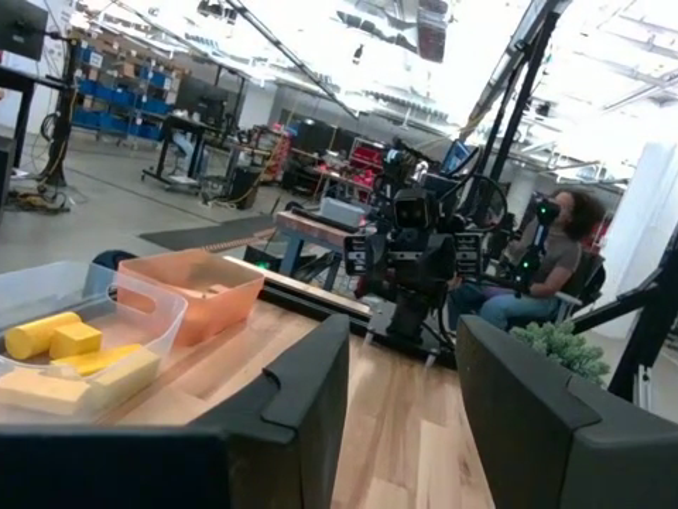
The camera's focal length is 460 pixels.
Along the viewing direction, how far away is pixel (465,379), in meters? approx. 0.10m
What is the depth value of pixel (358,78), in meters? approx. 4.96m
How much distance separates the camera from pixel (232,53), in meters? approx. 5.21m
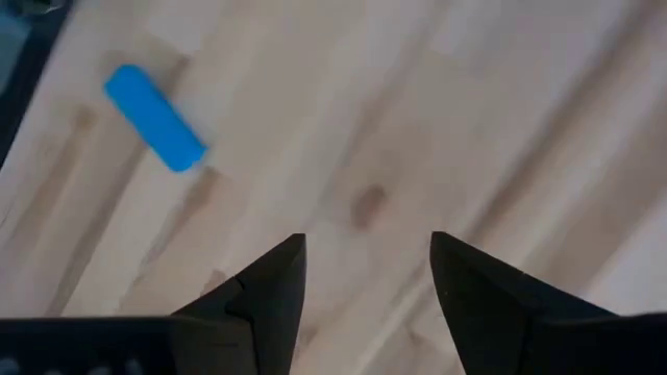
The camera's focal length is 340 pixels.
Along the viewing direction, how far away is pixel (306,177), in meters? approx. 0.23m
What is the depth value of pixel (31,44), in meters? approx. 0.24m
How much distance separates the camera from pixel (487,116), in meters? approx. 0.22m
